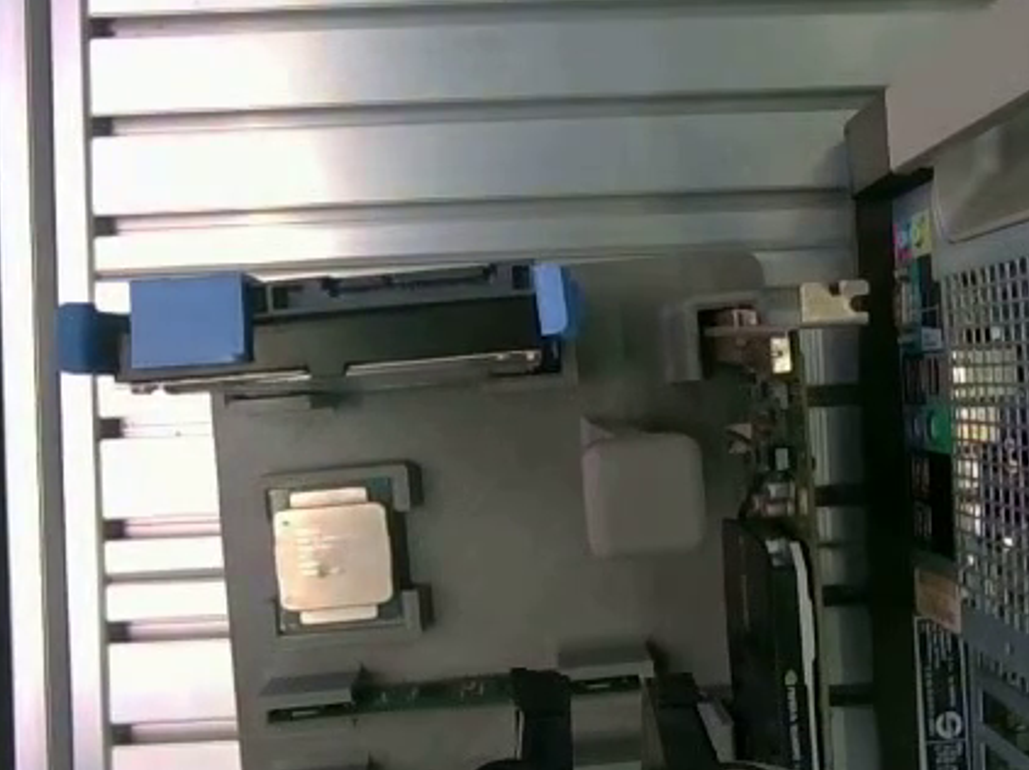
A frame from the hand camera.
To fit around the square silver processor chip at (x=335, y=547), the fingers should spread 4.3 cm.
